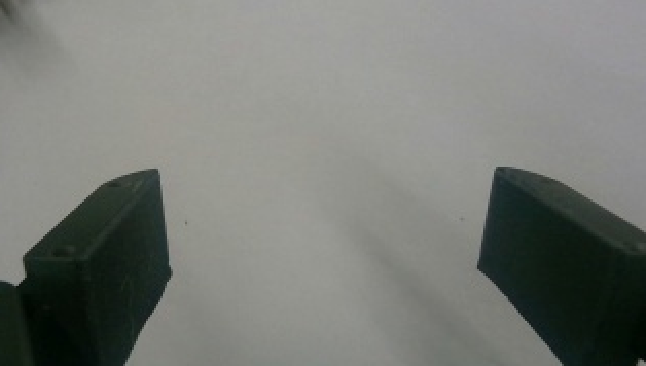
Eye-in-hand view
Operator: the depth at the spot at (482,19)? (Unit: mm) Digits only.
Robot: 203
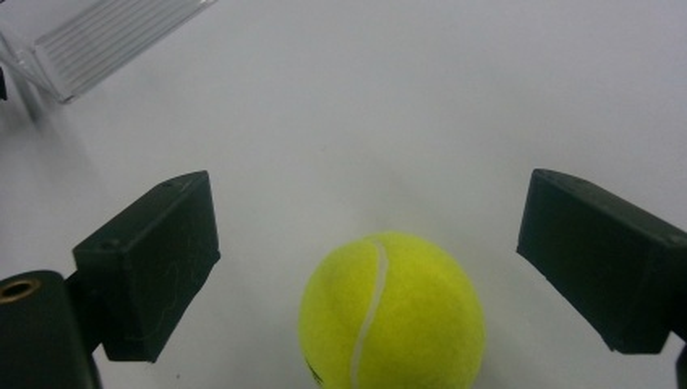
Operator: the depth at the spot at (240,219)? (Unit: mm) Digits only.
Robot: 196
